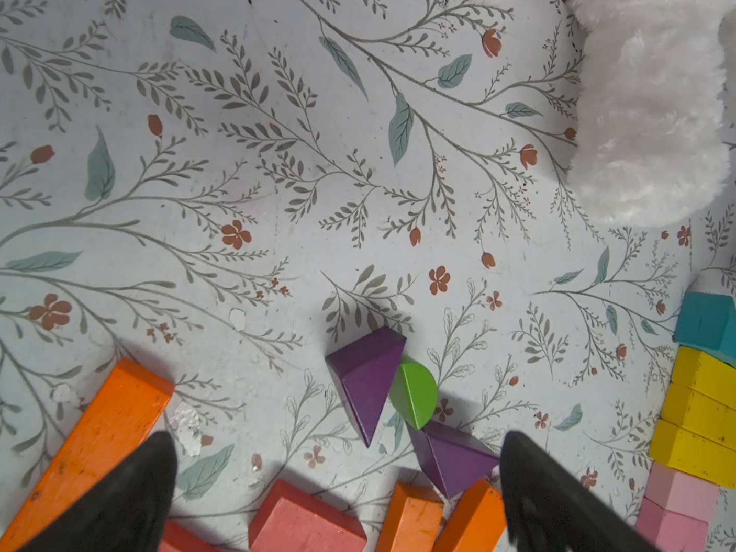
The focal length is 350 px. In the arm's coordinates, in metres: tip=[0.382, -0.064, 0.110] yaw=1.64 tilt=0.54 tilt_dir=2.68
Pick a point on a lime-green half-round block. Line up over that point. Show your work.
Lime-green half-round block: at (414, 387)
Going straight down, the gripper lands at: (290, 346)
Error right in the picture ≈ 0.064 m
Error up in the picture ≈ -0.020 m
Picture right, in the arm's axes = (cos(yaw), sin(yaw)) = (cos(1.64), sin(1.64)) = (-0.069, 0.998)
Picture up, in the arm's axes = (-sin(yaw), cos(yaw)) = (-0.998, -0.069)
Move = error right * picture right + error up * picture up = 0.064 * (-0.069, 0.998) + (-0.020) * (-0.998, -0.069) = (0.016, 0.065) m
Target = tip + move = (0.382, -0.064) + (0.016, 0.065) = (0.398, 0.001) m
Distance to move = sqrt(0.016^2 + 0.065^2) = 0.067 m
Lined up to begin with (within 0.02 m)? 0.067 >= 0.02, so no
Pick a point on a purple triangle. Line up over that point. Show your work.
Purple triangle: at (362, 365)
Going straight down, the gripper lands at: (290, 346)
Error right in the picture ≈ 0.034 m
Error up in the picture ≈ -0.006 m
Picture right, in the arm's axes = (cos(yaw), sin(yaw)) = (cos(1.64), sin(1.64)) = (-0.069, 0.998)
Picture up, in the arm's axes = (-sin(yaw), cos(yaw)) = (-0.998, -0.069)
Move = error right * picture right + error up * picture up = 0.034 * (-0.069, 0.998) + (-0.006) * (-0.998, -0.069) = (0.004, 0.034) m
Target = tip + move = (0.382, -0.064) + (0.004, 0.034) = (0.386, -0.030) m
Distance to move = sqrt(0.004^2 + 0.034^2) = 0.034 m
Lined up to begin with (within 0.02 m)? 0.034 >= 0.02, so no
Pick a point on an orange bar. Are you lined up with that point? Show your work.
Orange bar: at (407, 537)
Going straight down, the gripper lands at: (290, 346)
Error right in the picture ≈ 0.067 m
Error up in the picture ≈ -0.109 m
Picture right, in the arm's axes = (cos(yaw), sin(yaw)) = (cos(1.64), sin(1.64)) = (-0.069, 0.998)
Picture up, in the arm's axes = (-sin(yaw), cos(yaw)) = (-0.998, -0.069)
Move = error right * picture right + error up * picture up = 0.067 * (-0.069, 0.998) + (-0.109) * (-0.998, -0.069) = (0.104, 0.074) m
Target = tip + move = (0.382, -0.064) + (0.104, 0.074) = (0.486, 0.010) m
Distance to move = sqrt(0.104^2 + 0.074^2) = 0.128 m
Lined up (within 0.02 m)? 0.128 >= 0.02, so no
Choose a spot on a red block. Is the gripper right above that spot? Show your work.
Red block: at (302, 533)
Going straight down, the gripper lands at: (290, 346)
Error right in the picture ≈ 0.006 m
Error up in the picture ≈ -0.093 m
Picture right, in the arm's axes = (cos(yaw), sin(yaw)) = (cos(1.64), sin(1.64)) = (-0.069, 0.998)
Picture up, in the arm's axes = (-sin(yaw), cos(yaw)) = (-0.998, -0.069)
Move = error right * picture right + error up * picture up = 0.006 * (-0.069, 0.998) + (-0.093) * (-0.998, -0.069) = (0.092, 0.012) m
Target = tip + move = (0.382, -0.064) + (0.092, 0.012) = (0.474, -0.052) m
Distance to move = sqrt(0.092^2 + 0.012^2) = 0.093 m
Lined up (within 0.02 m)? 0.093 >= 0.02, so no
